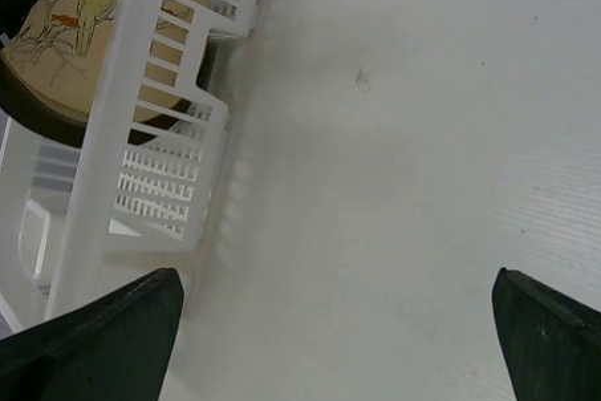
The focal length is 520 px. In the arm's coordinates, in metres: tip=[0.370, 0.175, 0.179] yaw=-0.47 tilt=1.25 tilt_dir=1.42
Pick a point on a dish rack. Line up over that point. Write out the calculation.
Dish rack: at (80, 219)
Where the gripper would land: (572, 306)
Offset right in the picture ≈ -0.327 m
Offset up in the picture ≈ 0.079 m
Picture right, in the arm's axes = (cos(yaw), sin(yaw)) = (cos(-0.47), sin(-0.47)) = (0.892, -0.453)
Picture up, in the arm's axes = (-sin(yaw), cos(yaw)) = (0.453, 0.892)
Move = offset right × picture right + offset up × picture up = -0.327 × (0.892, -0.453) + 0.079 × (0.453, 0.892) = (-0.256, 0.219) m
Goal = tip + move = (0.370, 0.175) + (-0.256, 0.219) = (0.114, 0.394) m
Distance to move = √((-0.256)² + 0.219²) = 0.337 m
Lined up to begin with (within 0.02 m)? 0.337 ≥ 0.02, so no
